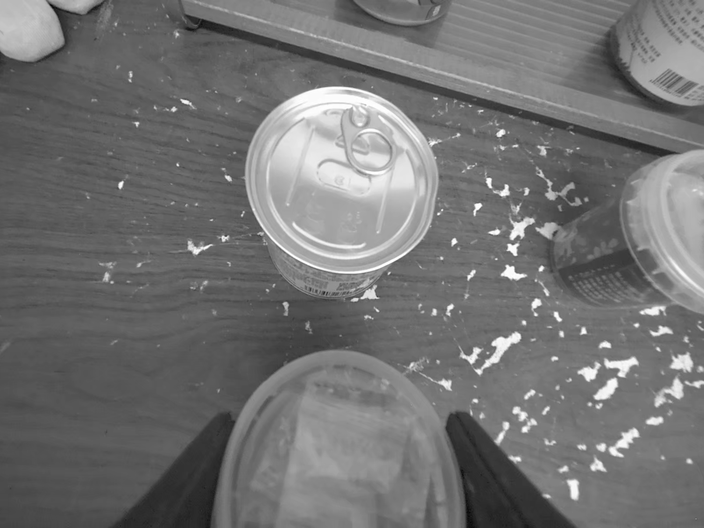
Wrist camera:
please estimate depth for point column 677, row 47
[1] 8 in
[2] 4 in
1
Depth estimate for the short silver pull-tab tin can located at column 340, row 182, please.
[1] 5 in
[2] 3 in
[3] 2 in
1
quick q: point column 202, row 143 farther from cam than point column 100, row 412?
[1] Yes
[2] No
1
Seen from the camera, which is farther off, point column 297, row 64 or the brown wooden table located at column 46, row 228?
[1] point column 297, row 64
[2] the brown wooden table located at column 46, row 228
1
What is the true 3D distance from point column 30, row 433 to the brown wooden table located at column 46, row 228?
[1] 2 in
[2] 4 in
2
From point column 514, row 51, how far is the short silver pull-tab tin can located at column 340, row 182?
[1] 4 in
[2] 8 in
2
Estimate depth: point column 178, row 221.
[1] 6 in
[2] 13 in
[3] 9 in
1
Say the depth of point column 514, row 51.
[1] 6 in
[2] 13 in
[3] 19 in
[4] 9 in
4
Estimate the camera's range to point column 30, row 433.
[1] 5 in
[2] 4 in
1
